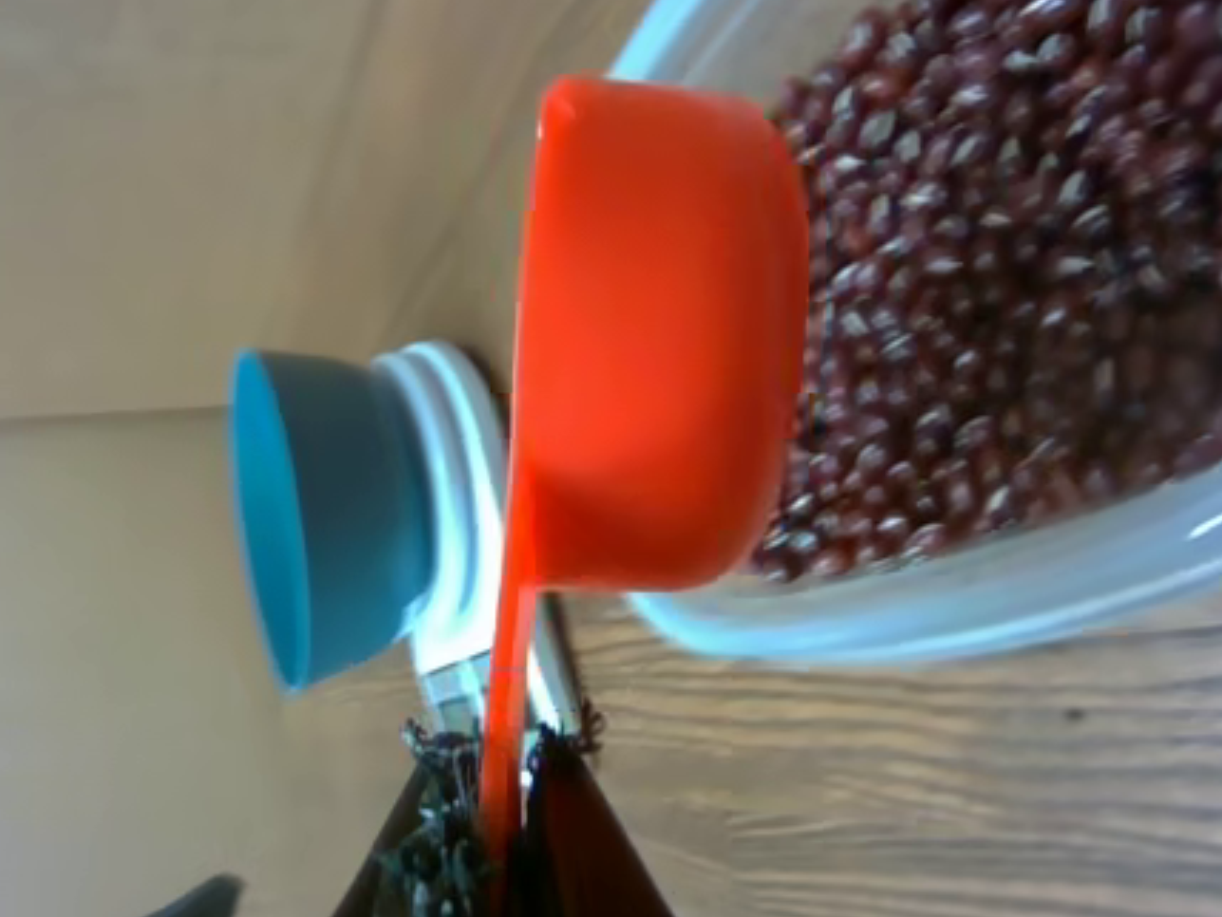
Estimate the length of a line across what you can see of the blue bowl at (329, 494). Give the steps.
True span ≈ 13.9 cm
Edges: (306, 356), (360, 661)
Span in the image = √((360 − 306)² + (661 − 356)²) = 310 px
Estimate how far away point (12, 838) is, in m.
1.008
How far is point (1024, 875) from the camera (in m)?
0.203
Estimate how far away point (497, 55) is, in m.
0.398
